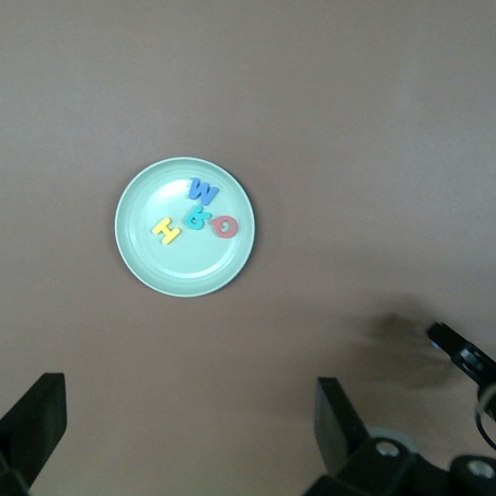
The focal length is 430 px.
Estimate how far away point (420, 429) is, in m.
0.65
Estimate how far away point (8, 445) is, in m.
0.11
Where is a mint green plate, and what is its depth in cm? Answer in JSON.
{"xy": [188, 266], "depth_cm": 62.9}
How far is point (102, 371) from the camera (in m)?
0.66
